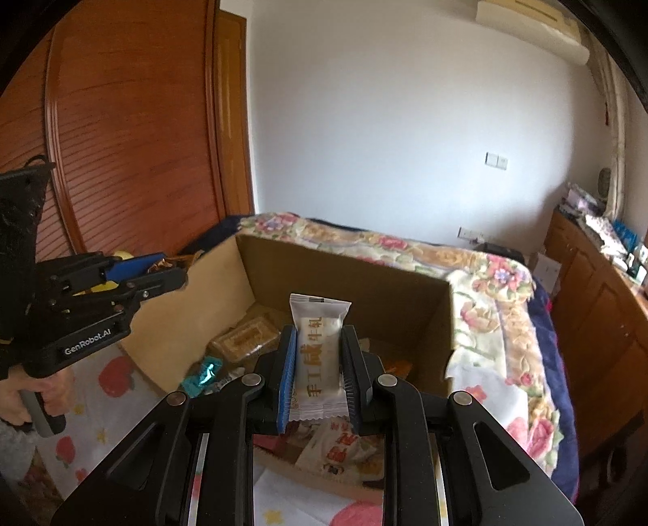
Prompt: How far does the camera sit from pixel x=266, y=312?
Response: 38.5cm

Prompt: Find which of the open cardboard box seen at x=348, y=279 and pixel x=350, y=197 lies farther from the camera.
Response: Pixel x=350, y=197

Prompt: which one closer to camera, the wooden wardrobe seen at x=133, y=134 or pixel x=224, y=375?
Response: Pixel x=224, y=375

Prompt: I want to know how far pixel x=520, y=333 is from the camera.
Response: 60.6cm

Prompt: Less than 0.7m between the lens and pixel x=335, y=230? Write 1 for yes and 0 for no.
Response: 0

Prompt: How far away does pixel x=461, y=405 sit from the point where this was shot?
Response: 6.0cm

